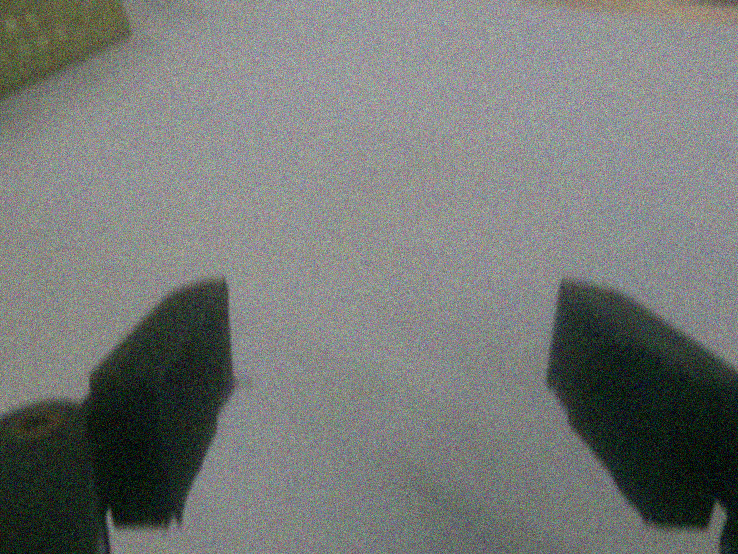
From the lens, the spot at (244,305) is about 0.19 metres away.
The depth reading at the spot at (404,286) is 0.19 metres.
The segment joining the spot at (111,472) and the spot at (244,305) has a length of 0.13 metres.
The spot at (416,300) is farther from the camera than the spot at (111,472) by 0.12 metres.
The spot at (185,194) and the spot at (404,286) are 0.12 metres apart.
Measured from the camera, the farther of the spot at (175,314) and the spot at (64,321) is the spot at (64,321).
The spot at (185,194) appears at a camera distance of 0.24 metres.
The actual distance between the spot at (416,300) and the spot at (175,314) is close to 0.12 metres.
